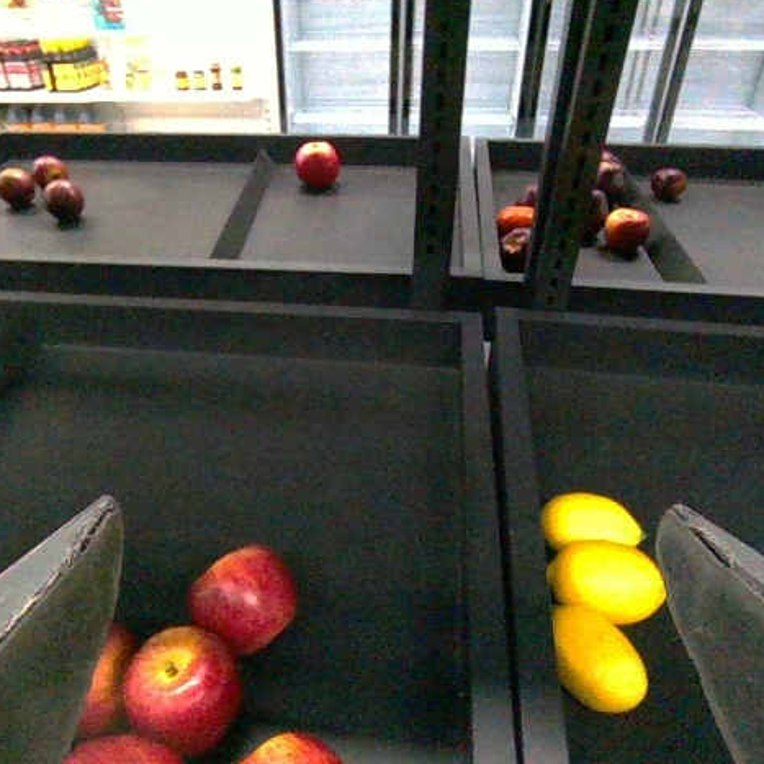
1. Taking the divider @ (491, 471) as the fixed target, in which direction, right or left, must the red apple @ (241, 597) travel within the frame?
Right.
2. With the gripper fingers opening to 4 cm, is the red apple @ (241, 597) narrow enough to fit between them? Reply YES or NO.
NO.
